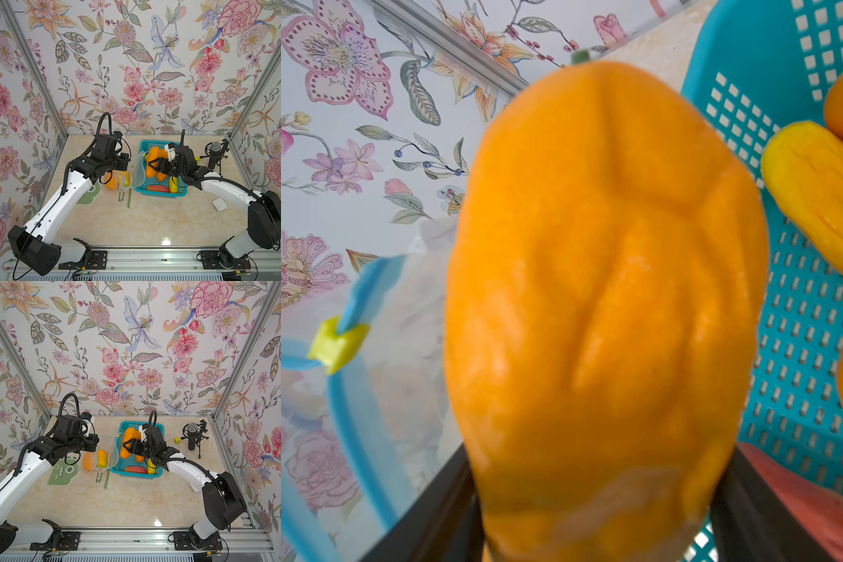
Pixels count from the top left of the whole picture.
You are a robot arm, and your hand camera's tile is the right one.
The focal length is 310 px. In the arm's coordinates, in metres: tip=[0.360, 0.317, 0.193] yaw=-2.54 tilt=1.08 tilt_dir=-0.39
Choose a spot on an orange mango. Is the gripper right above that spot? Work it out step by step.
Orange mango: at (606, 291)
Spot straight below the gripper: (795, 423)
Gap right in the image ≈ 0.035 m (measured parallel to the ground, though from here the point appears left of the landing spot)
Gap up in the image ≈ 0.030 m
Image right, in the arm's axes = (cos(yaw), sin(yaw)) = (cos(-2.54), sin(-2.54)) = (-0.824, -0.566)
Image up, in the arm's axes = (-sin(yaw), cos(yaw)) = (0.566, -0.824)
Move = gap right × image right + gap up × image up = 0.035 × (-0.824, -0.566) + 0.030 × (0.566, -0.824) = (-0.012, -0.045) m
New position = tip + move = (0.360, 0.317) + (-0.012, -0.045) = (0.348, 0.272) m
Length of the move = √((-0.012)² + (-0.045)²) = 0.047 m
Lined up (within 0.02 m)? 0.047 ≥ 0.02, so no
